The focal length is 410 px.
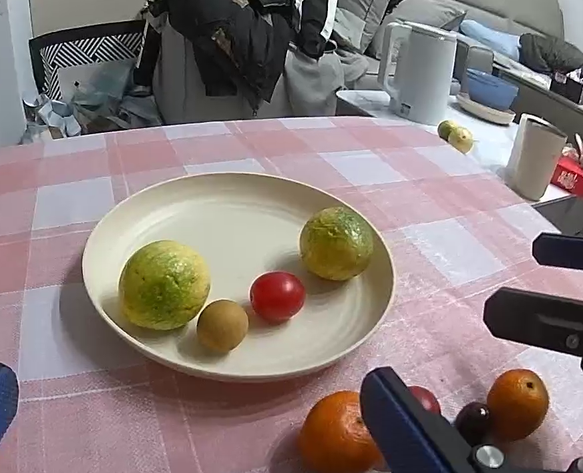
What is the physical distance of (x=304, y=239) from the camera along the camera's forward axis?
10.28 inches

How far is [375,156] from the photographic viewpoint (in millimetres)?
470

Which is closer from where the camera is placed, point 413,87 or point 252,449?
point 252,449

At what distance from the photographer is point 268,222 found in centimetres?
31.7

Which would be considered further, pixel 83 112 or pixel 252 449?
pixel 83 112

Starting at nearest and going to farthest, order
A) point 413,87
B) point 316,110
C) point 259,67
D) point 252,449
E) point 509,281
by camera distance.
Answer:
point 252,449, point 509,281, point 413,87, point 259,67, point 316,110

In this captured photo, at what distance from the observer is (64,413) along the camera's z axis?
16.5cm

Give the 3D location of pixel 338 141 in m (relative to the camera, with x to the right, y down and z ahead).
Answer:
(0.061, -0.114, 0.491)

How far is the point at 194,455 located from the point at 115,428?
0.04m

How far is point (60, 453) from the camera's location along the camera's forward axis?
0.15 meters

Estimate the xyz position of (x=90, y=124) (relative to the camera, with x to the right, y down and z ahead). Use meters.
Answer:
(-0.718, -0.423, 1.337)

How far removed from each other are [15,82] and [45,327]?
1.24 m

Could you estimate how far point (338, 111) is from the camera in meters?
1.02

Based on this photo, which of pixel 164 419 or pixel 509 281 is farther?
pixel 509 281

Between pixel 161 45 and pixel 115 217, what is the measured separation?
1237 mm

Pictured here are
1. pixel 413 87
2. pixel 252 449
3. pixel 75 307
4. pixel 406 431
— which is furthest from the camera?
pixel 413 87

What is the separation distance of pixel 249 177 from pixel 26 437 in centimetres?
24.8

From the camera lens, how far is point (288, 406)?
196mm

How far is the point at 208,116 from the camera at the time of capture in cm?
114.8

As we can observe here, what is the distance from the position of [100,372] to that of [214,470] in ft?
0.27

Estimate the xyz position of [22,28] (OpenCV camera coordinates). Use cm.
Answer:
(-92.5, -78.9, 111.8)

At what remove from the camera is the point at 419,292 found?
0.28 meters

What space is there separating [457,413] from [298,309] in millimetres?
112
